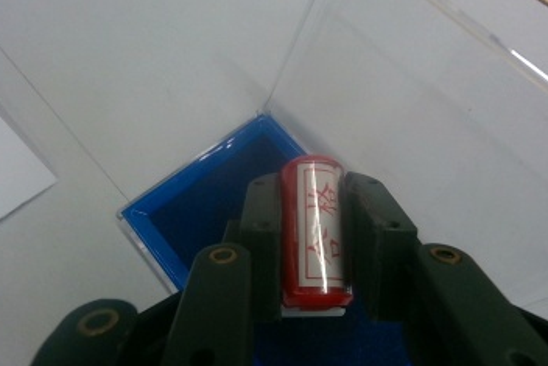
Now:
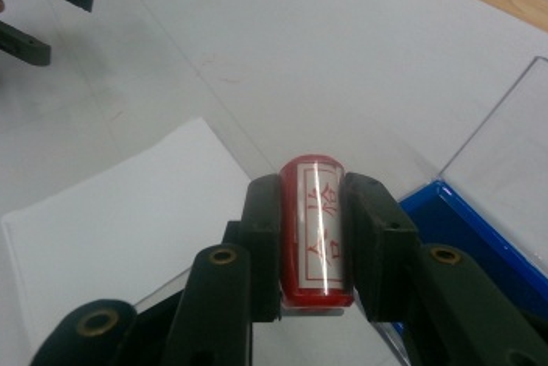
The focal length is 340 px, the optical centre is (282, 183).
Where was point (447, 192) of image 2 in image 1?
[272, 128]
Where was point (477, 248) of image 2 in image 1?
hidden
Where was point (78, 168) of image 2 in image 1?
out of view
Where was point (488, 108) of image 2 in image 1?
[338, 14]
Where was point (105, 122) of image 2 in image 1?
out of view
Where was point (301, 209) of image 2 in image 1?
moved
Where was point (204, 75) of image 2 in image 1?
out of view
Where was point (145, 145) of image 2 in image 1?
out of view
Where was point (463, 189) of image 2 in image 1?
[301, 119]
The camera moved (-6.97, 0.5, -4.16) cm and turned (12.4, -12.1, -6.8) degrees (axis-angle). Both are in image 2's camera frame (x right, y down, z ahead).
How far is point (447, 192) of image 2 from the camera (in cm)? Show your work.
In image 1: (272, 128)
Lens distortion: small
Corrected for the turn = (272, 128) rotated by (-12.4, 12.1, 6.8) degrees = (347, 205)
Disparity in x = 347 − 447 = -100 px
Pixels from centre = 347 − 282 = 65 px
Depth = (focal length × move right − pixels from centre × move ahead) ÷ disparity = (340 × (-6.97) − 65 × (-4.16)) ÷ (-100) = (-2369.8 − (-270.4)) ÷ (-100) = -2099.4 ÷ (-100) = 21.0 cm
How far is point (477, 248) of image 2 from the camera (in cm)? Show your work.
In image 1: hidden, so can't triangulate
Depth by eye ≈ 18.8 cm
